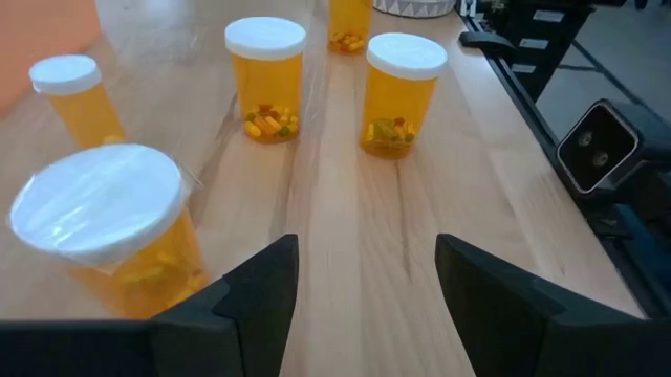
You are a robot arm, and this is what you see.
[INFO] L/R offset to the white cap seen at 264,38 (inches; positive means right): -2.0
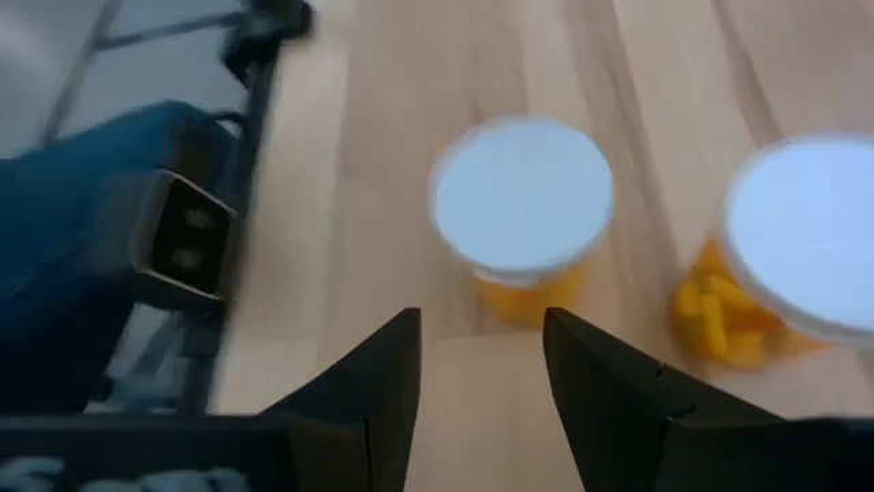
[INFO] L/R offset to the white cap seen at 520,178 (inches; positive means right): 0.4
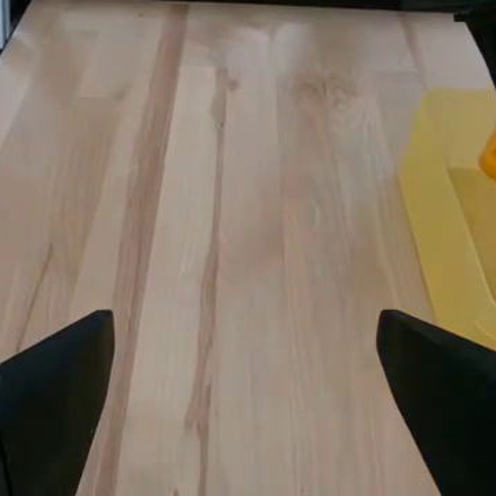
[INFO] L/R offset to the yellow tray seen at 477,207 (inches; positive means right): 7.9
